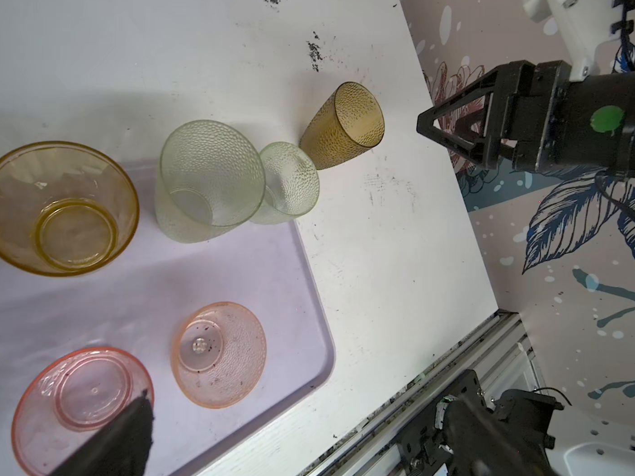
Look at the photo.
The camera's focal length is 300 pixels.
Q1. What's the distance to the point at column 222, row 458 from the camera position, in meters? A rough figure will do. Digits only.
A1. 0.29

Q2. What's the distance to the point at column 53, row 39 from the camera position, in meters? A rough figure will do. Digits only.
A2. 0.28

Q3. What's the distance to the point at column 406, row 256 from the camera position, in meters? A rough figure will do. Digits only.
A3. 0.50

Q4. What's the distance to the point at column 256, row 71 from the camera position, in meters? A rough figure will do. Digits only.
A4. 0.40

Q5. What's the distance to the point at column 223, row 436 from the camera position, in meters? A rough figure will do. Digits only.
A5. 0.29

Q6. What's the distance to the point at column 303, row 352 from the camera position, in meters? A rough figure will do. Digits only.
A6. 0.36

